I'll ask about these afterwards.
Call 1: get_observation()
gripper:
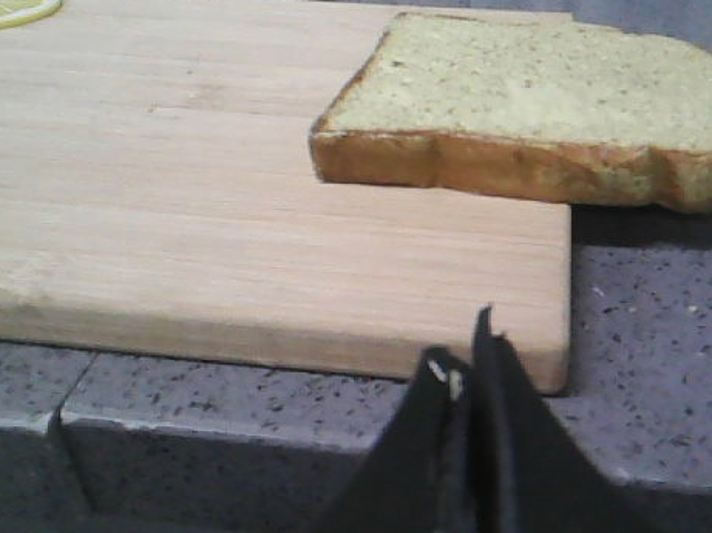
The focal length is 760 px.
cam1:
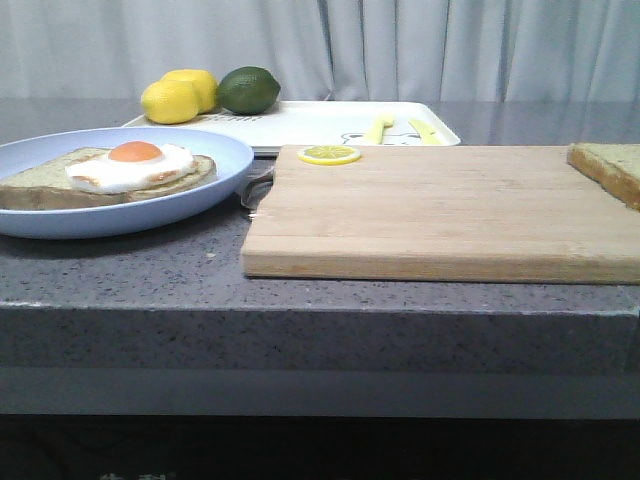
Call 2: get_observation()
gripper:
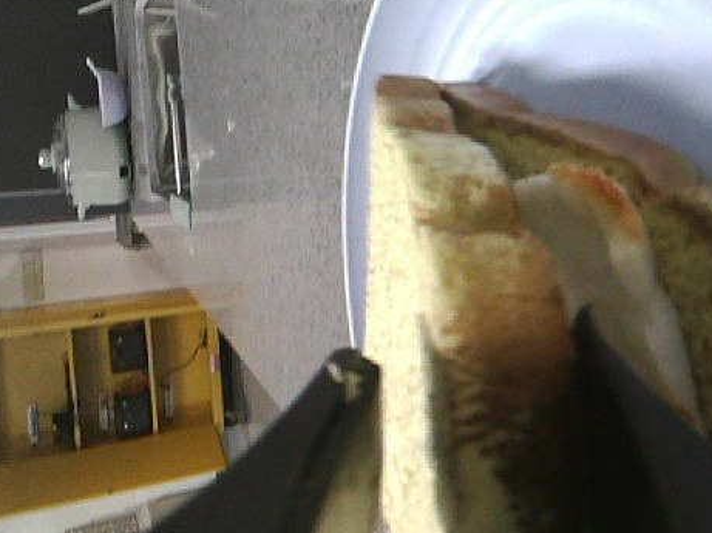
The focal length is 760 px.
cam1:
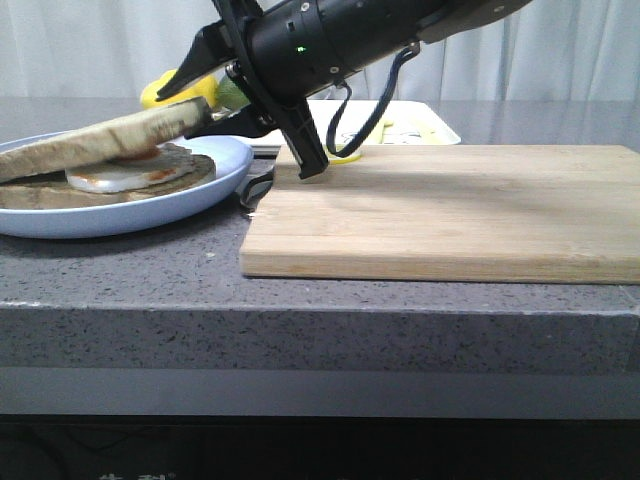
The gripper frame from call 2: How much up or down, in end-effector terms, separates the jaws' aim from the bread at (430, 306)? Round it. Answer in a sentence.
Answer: Move 2 cm up.
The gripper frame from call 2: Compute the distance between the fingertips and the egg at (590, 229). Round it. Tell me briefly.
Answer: Around 4 cm to the egg at (590, 229).
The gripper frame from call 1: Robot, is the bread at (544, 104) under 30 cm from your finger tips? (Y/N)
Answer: Y.
